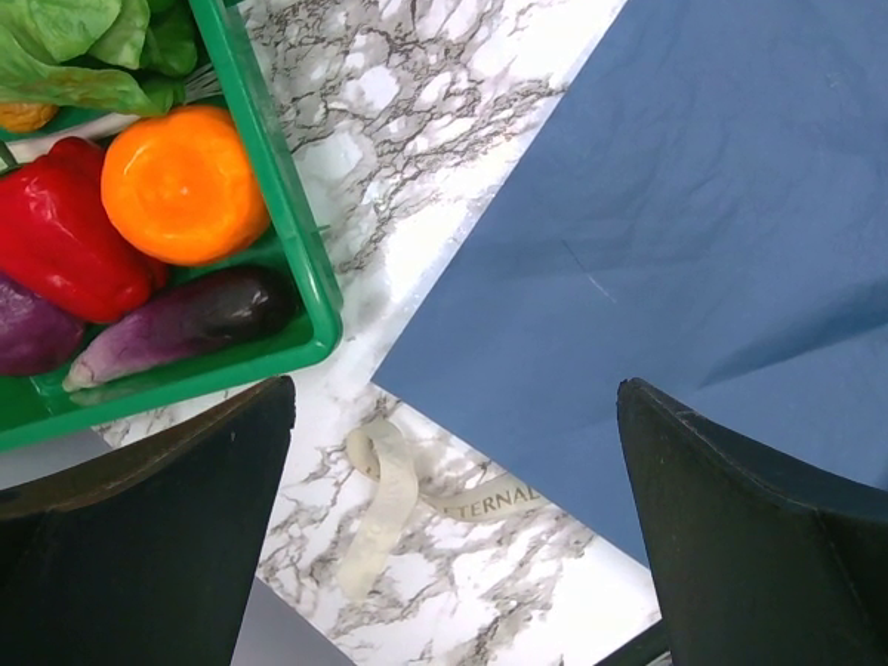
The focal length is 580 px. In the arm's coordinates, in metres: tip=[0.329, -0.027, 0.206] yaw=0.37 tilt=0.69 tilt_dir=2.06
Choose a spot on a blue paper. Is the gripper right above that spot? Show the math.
Blue paper: at (718, 228)
Going straight down, the gripper lands at: (500, 289)
Offset right in the image ≈ 0.119 m
Offset up in the image ≈ 0.034 m
Image right, in the arm's axes = (cos(yaw), sin(yaw)) = (cos(0.37), sin(0.37)) = (0.932, 0.362)
Image up, in the arm's axes = (-sin(yaw), cos(yaw)) = (-0.362, 0.932)
Move = offset right * image right + offset up * image up = 0.119 * (0.932, 0.362) + 0.034 * (-0.362, 0.932) = (0.099, 0.075) m
Goal = tip + move = (0.329, -0.027) + (0.099, 0.075) = (0.428, 0.048) m
Distance to move = sqrt(0.099^2 + 0.075^2) = 0.124 m
Lined up (within 0.02 m)? 0.124 >= 0.02, so no
